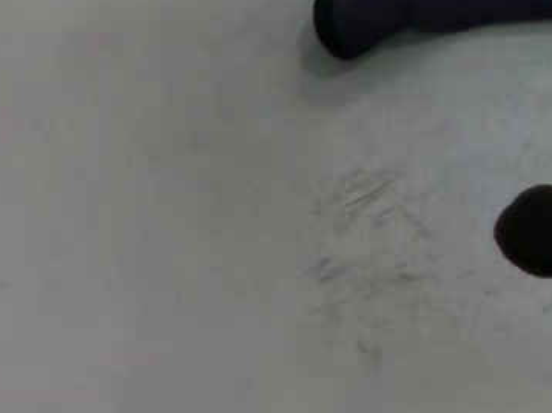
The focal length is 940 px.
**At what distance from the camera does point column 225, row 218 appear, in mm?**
323 millimetres

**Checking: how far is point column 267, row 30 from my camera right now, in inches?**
14 inches

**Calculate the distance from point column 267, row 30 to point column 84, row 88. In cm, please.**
7 centimetres

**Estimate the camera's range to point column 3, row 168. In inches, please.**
14 inches

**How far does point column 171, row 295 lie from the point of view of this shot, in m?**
0.31 metres

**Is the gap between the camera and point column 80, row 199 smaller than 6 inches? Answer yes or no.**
No

